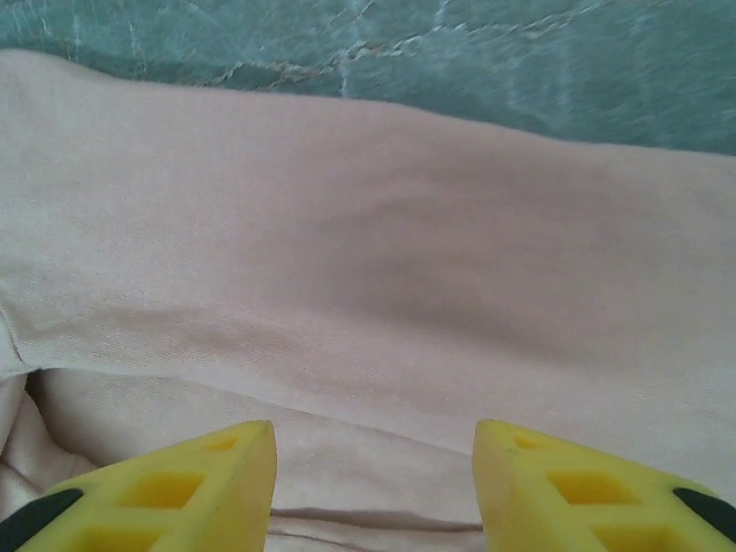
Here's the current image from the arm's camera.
- Guess how far the spot at pixel (483, 59) is from the lens. No need to be exact.
- 14 cm
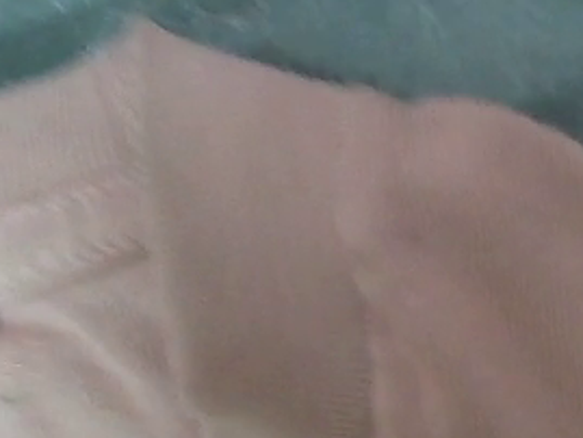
- Guess how far the spot at pixel (460, 176) is from the lens. No need to be exact.
- 11 cm
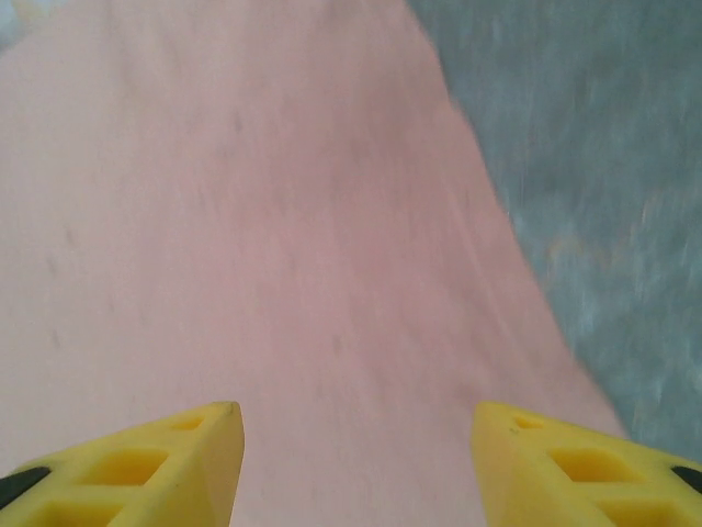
- Guess how far the spot at pixel (387, 336) is from the lens. No need to be exact.
- 22 cm
